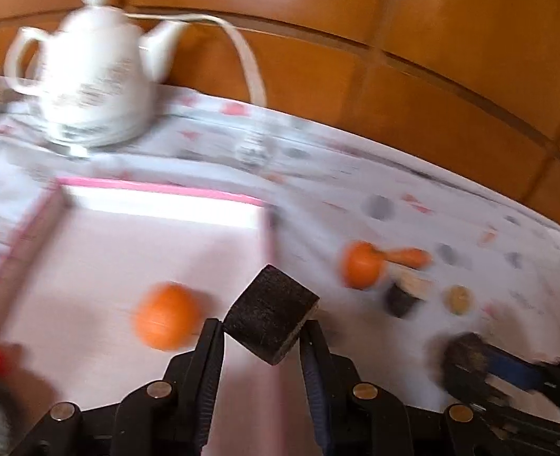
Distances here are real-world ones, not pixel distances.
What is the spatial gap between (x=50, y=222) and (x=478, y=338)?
1.253 feet

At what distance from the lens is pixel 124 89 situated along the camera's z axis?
0.309m

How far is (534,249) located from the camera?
1.241 ft

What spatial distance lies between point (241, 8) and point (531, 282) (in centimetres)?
56.2

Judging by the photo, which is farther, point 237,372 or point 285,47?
point 285,47

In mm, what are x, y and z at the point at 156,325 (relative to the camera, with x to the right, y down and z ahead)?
(-66, 52, 159)

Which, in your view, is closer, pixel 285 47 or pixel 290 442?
pixel 290 442

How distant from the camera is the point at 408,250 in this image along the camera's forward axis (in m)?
0.307

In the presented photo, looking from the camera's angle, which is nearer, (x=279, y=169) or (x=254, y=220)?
(x=254, y=220)

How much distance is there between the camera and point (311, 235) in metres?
0.298

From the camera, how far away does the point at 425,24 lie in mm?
359

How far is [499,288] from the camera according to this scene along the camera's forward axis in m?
0.330

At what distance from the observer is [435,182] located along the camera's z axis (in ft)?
1.546

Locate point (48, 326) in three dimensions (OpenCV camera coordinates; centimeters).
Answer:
(-15.0, 6.3, 16.5)

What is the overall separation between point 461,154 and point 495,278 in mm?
227

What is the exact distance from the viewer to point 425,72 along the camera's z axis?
1.340 ft

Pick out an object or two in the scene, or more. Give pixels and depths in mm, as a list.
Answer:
- dark stubby chunk [272,314]: 111 mm
- pink tray [158,191]: 259 mm
- orange [166,316]: 162 mm
- white teapot [88,76]: 274 mm

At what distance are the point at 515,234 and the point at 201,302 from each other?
1.641ft
